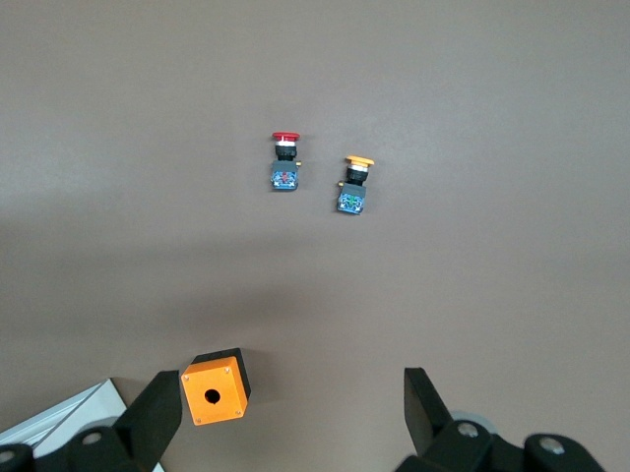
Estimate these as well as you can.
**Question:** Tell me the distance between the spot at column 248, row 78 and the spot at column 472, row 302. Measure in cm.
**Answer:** 46.0 cm or so.

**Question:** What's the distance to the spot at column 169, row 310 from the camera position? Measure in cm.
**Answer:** Somewhere near 57.6 cm.

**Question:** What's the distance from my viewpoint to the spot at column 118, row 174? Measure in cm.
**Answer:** Around 55.0 cm.

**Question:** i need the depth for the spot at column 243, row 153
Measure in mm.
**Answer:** Its depth is about 543 mm.

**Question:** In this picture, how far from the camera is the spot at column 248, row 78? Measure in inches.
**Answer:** The depth is 20.8 in.

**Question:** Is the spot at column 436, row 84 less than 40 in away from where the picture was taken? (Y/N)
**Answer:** Y

